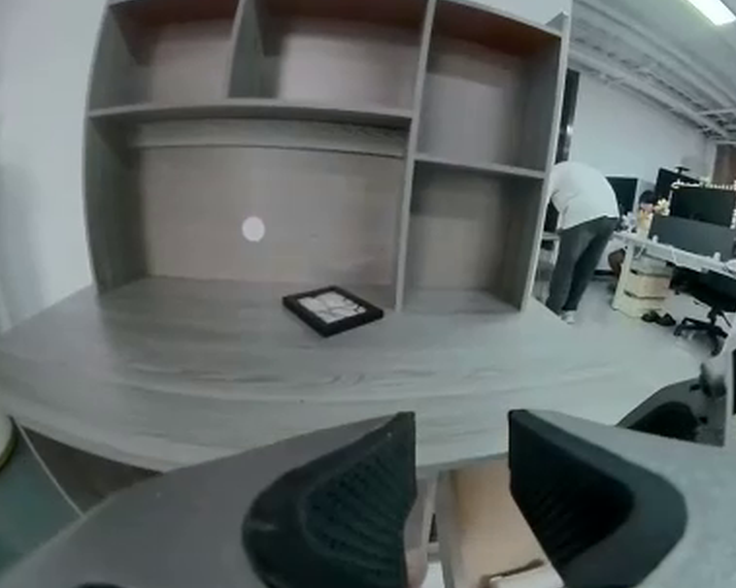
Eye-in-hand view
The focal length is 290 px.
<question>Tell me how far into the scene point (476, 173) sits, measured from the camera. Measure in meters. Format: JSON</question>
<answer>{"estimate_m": 0.538}</answer>
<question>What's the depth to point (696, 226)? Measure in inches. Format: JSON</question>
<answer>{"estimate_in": 50.1}</answer>
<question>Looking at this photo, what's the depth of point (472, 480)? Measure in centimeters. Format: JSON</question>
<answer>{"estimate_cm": 33.4}</answer>
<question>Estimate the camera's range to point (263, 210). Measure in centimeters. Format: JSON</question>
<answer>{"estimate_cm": 61.3}</answer>
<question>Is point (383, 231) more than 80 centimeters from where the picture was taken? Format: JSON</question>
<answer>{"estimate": false}</answer>
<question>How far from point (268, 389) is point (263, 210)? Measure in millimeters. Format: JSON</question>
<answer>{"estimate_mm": 402}</answer>
